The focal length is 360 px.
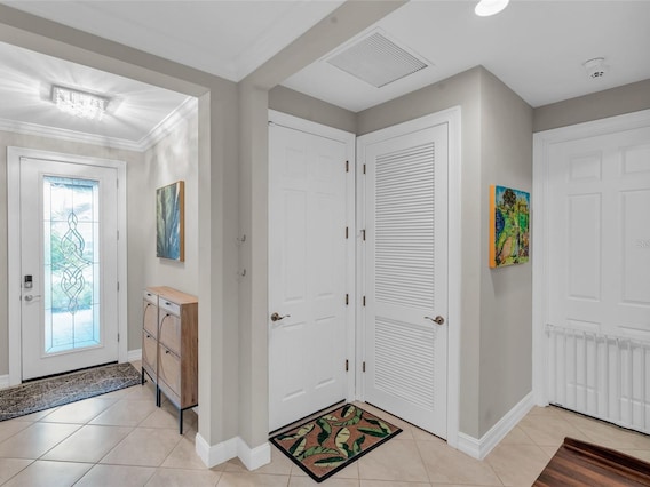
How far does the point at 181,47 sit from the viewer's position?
6.52 ft

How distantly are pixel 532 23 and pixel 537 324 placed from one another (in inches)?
87.5

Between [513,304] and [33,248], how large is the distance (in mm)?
4308

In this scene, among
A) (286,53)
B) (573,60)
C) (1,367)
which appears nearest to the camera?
(286,53)

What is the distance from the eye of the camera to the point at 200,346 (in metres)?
2.30

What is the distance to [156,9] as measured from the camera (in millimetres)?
1708

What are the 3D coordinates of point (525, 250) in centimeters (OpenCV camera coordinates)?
(154, 6, 286)

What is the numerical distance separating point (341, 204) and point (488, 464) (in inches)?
79.9

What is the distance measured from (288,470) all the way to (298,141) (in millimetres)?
2197

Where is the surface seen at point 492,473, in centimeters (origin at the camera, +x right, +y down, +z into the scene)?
(100, 138, 220)

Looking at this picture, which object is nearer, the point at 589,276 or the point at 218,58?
the point at 218,58

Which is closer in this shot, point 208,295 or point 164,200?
point 208,295

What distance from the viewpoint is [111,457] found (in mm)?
2282

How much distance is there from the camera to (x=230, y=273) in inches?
89.0

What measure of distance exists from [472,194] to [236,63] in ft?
5.54

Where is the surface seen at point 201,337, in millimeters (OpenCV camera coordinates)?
(-791, 605, 2297)

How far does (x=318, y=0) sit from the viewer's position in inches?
65.7

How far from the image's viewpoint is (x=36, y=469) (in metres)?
2.15

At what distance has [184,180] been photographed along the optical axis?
319 cm

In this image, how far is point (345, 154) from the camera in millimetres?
3001

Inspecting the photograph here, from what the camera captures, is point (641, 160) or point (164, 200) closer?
point (641, 160)

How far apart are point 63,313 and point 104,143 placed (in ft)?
6.03

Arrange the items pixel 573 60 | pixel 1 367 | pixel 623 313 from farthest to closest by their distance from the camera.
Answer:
pixel 1 367, pixel 623 313, pixel 573 60
